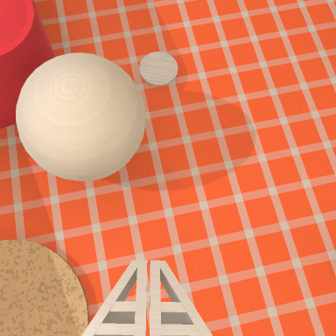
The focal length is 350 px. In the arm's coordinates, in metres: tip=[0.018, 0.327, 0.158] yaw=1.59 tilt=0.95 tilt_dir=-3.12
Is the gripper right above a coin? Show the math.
Coin: pixel (158, 68)
Where the gripper would land, going straight down: (148, 272)
Offset right in the image ≈ 0.004 m
Offset up in the image ≈ 0.130 m
Image right, in the arm's axes = (cos(yaw), sin(yaw)) = (cos(1.59), sin(1.59)) = (-0.019, 1.000)
Image up, in the arm's axes = (-sin(yaw), cos(yaw)) = (-1.000, -0.019)
Move = offset right · image right + offset up · image up = 0.004 · (-0.019, 1.000) + 0.130 · (-1.000, -0.019) = (-0.130, 0.002) m
Target = tip + move = (0.018, 0.327) + (-0.130, 0.002) = (-0.112, 0.329) m
Length of the move = √((-0.130)² + 0.002²) = 0.130 m
Lined up (within 0.02 m)? 0.130 ≥ 0.02, so no
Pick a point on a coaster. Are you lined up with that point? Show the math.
Coaster: pixel (8, 294)
Where the gripper would land, going straight down: (148, 272)
Offset right in the image ≈ -0.074 m
Offset up in the image ≈ -0.013 m
Image right, in the arm's axes = (cos(yaw), sin(yaw)) = (cos(1.59), sin(1.59)) = (-0.019, 1.000)
Image up, in the arm's axes = (-sin(yaw), cos(yaw)) = (-1.000, -0.019)
Move = offset right · image right + offset up · image up = -0.074 · (-0.019, 1.000) + (-0.013) · (-1.000, -0.019) = (0.014, -0.074) m
Target = tip + move = (0.018, 0.327) + (0.014, -0.074) = (0.032, 0.253) m
Length of the move = √(0.014² + (-0.074)²) = 0.075 m
Lined up (within 0.02 m)? 0.075 ≥ 0.02, so no
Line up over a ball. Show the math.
Ball: pixel (80, 116)
Where the gripper would land, going straight down: (148, 272)
Offset right in the image ≈ -0.031 m
Offset up in the image ≈ 0.064 m
Image right, in the arm's axes = (cos(yaw), sin(yaw)) = (cos(1.59), sin(1.59)) = (-0.019, 1.000)
Image up, in the arm's axes = (-sin(yaw), cos(yaw)) = (-1.000, -0.019)
Move = offset right · image right + offset up · image up = -0.031 · (-0.019, 1.000) + 0.064 · (-1.000, -0.019) = (-0.063, -0.032) m
Target = tip + move = (0.018, 0.327) + (-0.063, -0.032) = (-0.045, 0.295) m
Length of the move = √((-0.063)² + (-0.032)²) = 0.071 m
Already lined up (within 0.02 m)? 0.071 ≥ 0.02, so no
